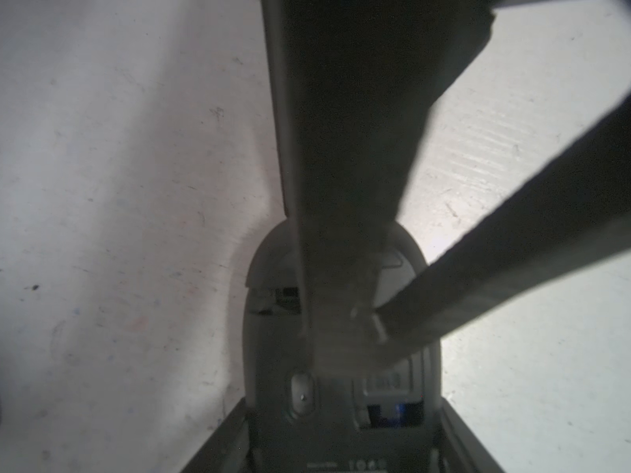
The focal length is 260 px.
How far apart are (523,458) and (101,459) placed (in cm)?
15.9

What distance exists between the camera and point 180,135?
107mm

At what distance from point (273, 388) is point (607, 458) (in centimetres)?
14.3

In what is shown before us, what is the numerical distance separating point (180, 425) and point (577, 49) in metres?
0.231

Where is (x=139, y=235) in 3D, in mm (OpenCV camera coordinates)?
(-67, 0, 101)

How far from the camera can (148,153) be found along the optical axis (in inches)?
4.14

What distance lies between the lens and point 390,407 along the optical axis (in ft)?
0.258

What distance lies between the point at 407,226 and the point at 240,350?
0.081 metres

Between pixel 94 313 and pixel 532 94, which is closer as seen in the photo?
pixel 94 313

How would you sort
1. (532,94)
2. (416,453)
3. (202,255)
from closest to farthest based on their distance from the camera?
(416,453), (202,255), (532,94)

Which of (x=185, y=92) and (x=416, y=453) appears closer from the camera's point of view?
(x=416, y=453)

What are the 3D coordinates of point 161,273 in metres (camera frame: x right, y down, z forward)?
(-0.058, 0.013, 0.100)

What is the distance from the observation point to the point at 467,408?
10.3cm

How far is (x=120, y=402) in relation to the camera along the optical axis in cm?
9.4

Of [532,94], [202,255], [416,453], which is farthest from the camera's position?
[532,94]

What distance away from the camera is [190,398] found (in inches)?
3.78

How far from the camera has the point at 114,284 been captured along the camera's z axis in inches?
3.87

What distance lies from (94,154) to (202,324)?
75mm

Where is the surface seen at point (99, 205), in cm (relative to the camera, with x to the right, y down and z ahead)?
(-8.2, -1.1, 10.1)

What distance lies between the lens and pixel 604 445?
107 millimetres

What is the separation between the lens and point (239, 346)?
3.91 inches

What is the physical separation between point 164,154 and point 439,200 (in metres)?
0.114
